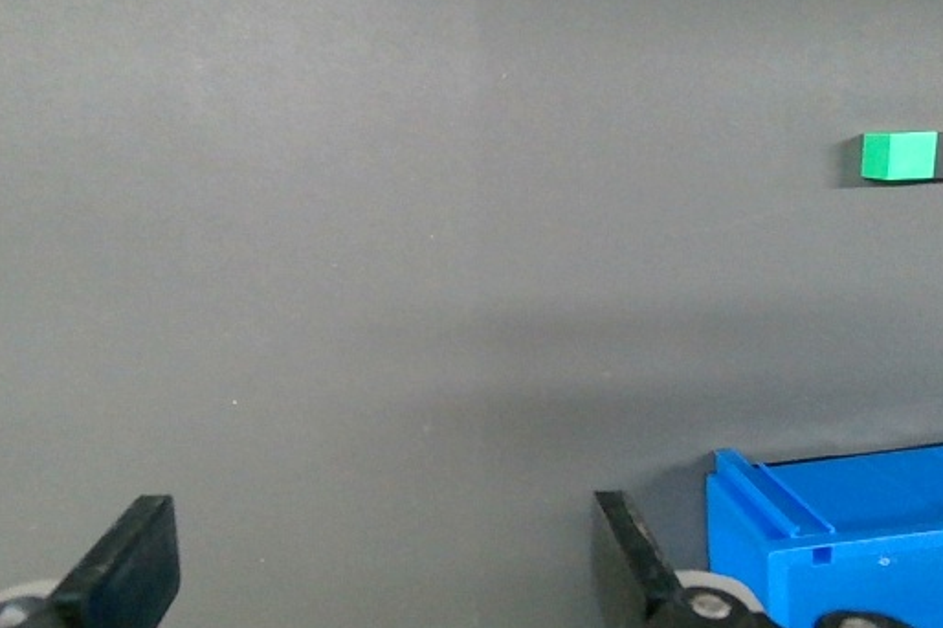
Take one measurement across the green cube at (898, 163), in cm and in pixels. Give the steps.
Real size ≈ 3.6 cm
Edge pixels: (898, 133), (898, 180)
Size in pixels = 180 − 133 = 47 px
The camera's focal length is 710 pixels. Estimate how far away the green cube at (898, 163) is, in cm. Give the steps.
Depth = focal length × real size ÷ size in pixels = 710 × 3.6 ÷ 47 = 54.4 cm
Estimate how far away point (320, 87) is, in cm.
54.2
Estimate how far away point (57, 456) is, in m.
0.590
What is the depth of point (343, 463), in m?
0.598
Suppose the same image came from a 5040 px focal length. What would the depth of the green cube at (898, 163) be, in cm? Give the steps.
Depth = focal length × real size ÷ size in pixels = 5040 × 3.6 ÷ 47 = 386.0 cm
